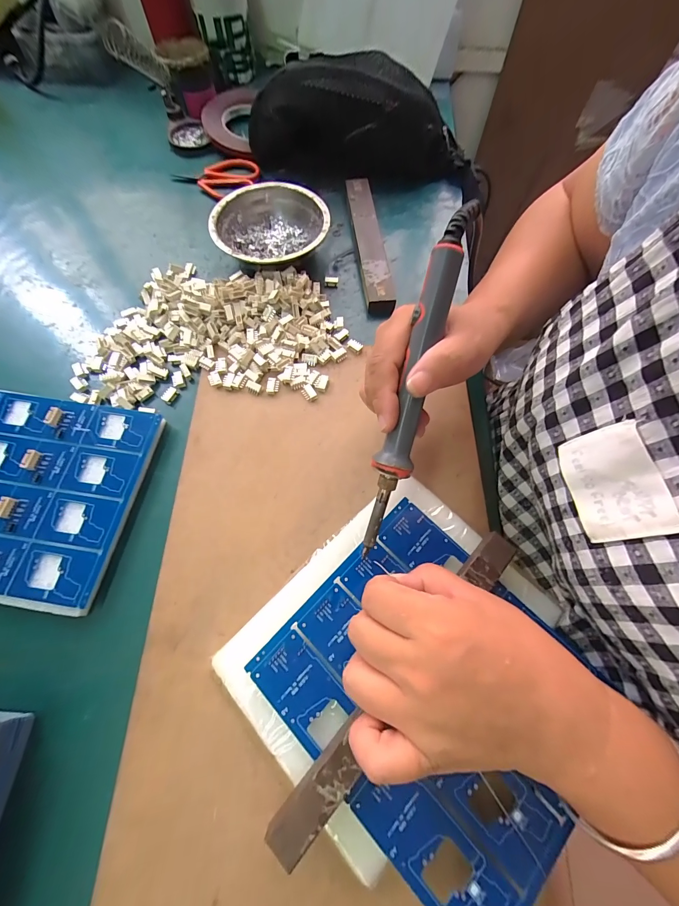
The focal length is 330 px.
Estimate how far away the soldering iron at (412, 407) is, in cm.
21.0
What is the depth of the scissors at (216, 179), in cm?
42.7
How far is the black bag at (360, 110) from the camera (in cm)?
40.2
